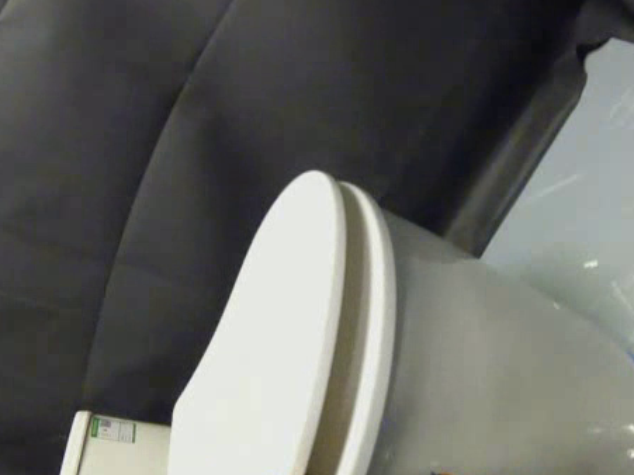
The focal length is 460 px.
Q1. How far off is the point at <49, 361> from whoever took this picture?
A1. 0.748 meters.

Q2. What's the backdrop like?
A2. Dark, creased sheet material

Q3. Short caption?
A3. White toilet against dark sheeting

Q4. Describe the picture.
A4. A tilted view shows a white toilet with its lid down, a dark creased sheet behind it and a small green and white label at the lower left.

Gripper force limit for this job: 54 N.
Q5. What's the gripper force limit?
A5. The gripper force limit is 54 N.

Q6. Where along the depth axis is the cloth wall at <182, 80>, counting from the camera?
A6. 0.621 meters.

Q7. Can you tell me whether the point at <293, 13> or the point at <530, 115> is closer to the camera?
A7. The point at <293, 13>.

